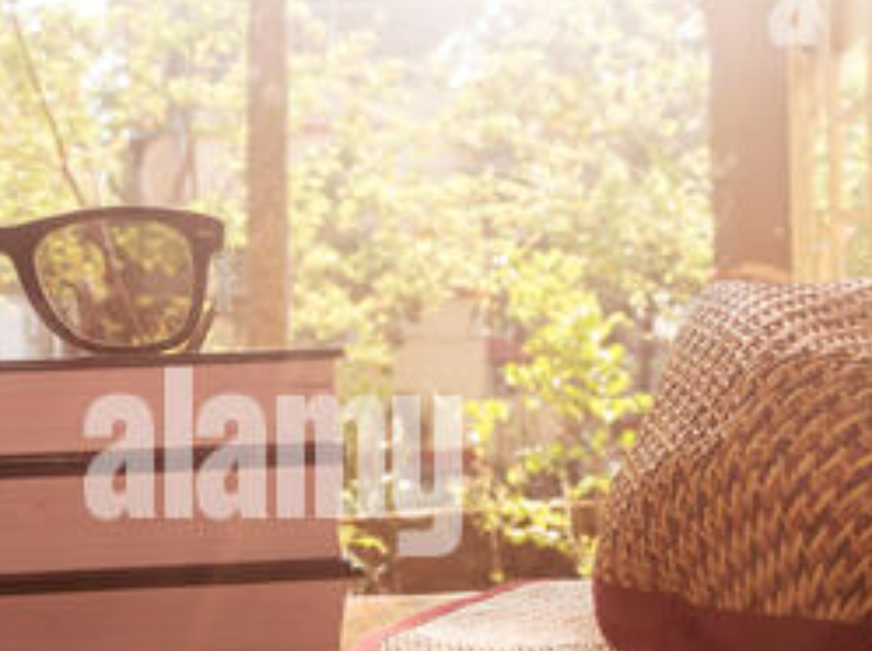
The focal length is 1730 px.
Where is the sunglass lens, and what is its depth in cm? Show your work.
Location: (120, 281)
Endpoints: (36, 260), (194, 299)
Span in the image = √((194 - 36)² + (299 - 260)²) = 163 px
Actual span ≈ 5.6 cm
Distance from the camera = focal length · actual span / span in the image = 1730 · 5.6 / 163 = 59.4 cm
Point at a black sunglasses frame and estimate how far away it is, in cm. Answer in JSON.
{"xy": [19, 257], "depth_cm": 58.2}
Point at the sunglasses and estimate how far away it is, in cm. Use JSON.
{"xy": [50, 257], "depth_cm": 59.4}
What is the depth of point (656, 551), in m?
0.50
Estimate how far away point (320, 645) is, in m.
0.53
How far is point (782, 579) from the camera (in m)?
0.46
